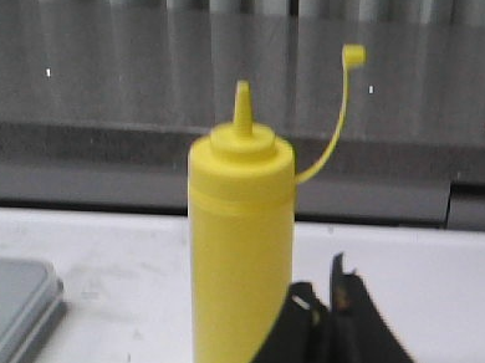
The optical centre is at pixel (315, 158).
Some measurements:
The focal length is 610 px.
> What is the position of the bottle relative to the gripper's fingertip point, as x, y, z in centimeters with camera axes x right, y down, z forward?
[-4.3, -2.0, 21.7]
